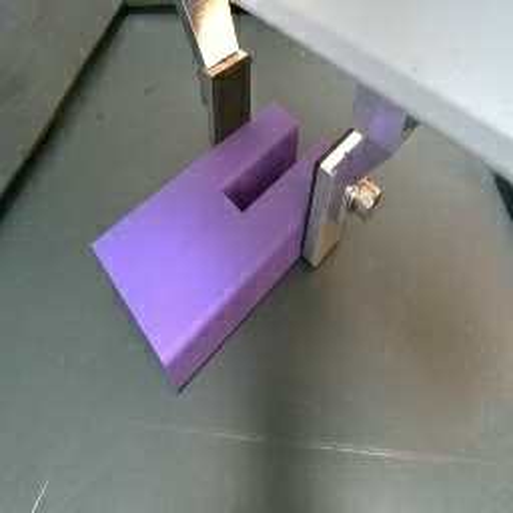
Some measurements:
<question>What's the biggest dimension of the purple block near [197, 257]?
Options: 0.069 m | 0.253 m | 0.164 m | 0.107 m</question>
<answer>0.107 m</answer>
<question>What distance is the purple block near [197, 257] from the camera at?
Options: 0.053 m | 0.082 m | 0.126 m</question>
<answer>0.126 m</answer>
